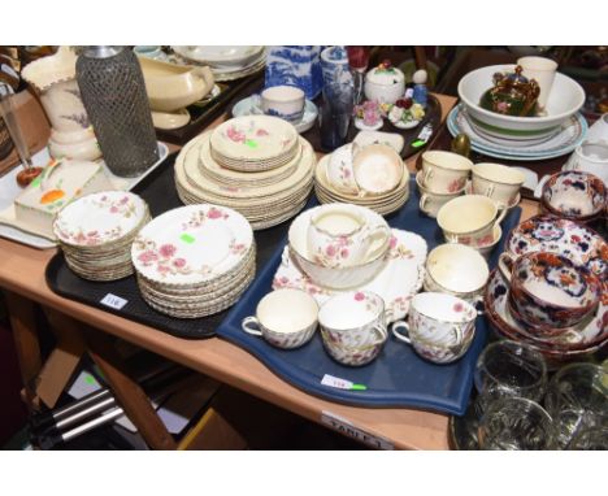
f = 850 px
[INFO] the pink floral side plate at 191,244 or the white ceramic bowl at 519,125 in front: pink floral side plate
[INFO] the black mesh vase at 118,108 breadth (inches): 4
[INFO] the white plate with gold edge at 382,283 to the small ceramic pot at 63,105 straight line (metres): 0.65
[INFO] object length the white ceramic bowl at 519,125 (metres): 0.21
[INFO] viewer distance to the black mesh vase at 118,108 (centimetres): 141
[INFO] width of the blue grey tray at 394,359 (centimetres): 35
